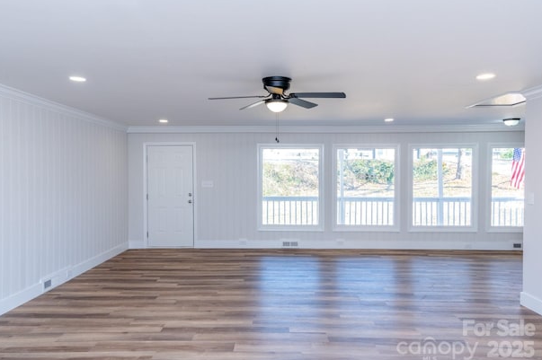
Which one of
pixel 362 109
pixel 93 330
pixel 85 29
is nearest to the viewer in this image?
pixel 85 29

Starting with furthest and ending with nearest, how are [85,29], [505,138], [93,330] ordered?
[505,138], [93,330], [85,29]

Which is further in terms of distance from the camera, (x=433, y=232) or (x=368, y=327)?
(x=433, y=232)

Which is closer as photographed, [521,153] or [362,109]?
[362,109]

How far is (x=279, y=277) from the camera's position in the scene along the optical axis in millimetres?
4840

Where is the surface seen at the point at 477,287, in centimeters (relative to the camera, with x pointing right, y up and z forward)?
(269, -140, 445)

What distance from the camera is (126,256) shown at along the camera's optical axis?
6.20m

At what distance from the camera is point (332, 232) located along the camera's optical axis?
685cm

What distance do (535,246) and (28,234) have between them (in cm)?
570

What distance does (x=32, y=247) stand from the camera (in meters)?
4.00

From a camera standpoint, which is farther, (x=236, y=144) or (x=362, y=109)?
(x=236, y=144)

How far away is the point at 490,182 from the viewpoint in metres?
6.69

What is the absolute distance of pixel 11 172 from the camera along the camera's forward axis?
12.1 ft

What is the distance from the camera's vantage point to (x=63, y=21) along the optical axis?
6.66ft

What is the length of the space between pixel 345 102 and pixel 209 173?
3.40 metres

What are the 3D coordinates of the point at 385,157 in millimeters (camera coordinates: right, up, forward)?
(2288, 451, 6852)

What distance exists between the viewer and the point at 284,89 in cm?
320

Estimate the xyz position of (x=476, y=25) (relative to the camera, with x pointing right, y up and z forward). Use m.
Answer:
(1.26, 0.95, 2.10)

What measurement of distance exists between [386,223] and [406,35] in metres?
5.14

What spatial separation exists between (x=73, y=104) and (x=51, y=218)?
1.52 meters

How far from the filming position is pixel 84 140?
17.1 ft

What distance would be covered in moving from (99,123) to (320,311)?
180 inches

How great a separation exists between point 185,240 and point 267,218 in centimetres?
172
